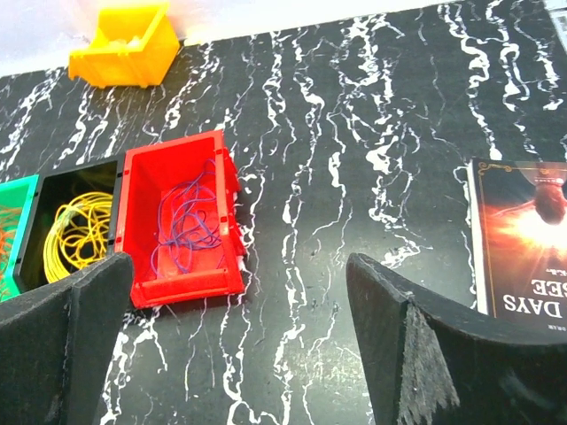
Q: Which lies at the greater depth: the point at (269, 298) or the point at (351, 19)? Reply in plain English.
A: The point at (351, 19), I'd say.
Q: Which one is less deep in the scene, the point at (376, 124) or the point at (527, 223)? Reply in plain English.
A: The point at (527, 223).
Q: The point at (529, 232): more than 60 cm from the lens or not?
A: no
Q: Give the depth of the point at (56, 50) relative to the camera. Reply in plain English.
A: About 73.0 cm from the camera.
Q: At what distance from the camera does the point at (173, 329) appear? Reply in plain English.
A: I'd say 40.9 cm.
